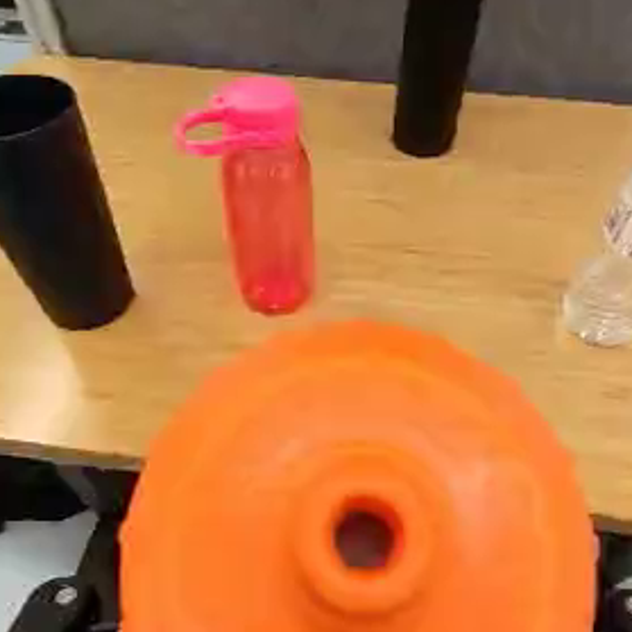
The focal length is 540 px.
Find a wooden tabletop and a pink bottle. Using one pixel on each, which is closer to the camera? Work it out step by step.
Wooden tabletop: at (456, 275), depth ≈ 48.9 cm
Pink bottle: at (268, 220), depth ≈ 38.3 cm
Depths: 38.3 < 48.9
Closer: pink bottle
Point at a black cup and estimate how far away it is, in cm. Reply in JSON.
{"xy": [35, 207], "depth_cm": 34.1}
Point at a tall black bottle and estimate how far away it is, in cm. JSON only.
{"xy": [445, 14], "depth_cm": 51.0}
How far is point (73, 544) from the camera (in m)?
1.007
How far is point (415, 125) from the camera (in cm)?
59.6
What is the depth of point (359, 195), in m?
0.568
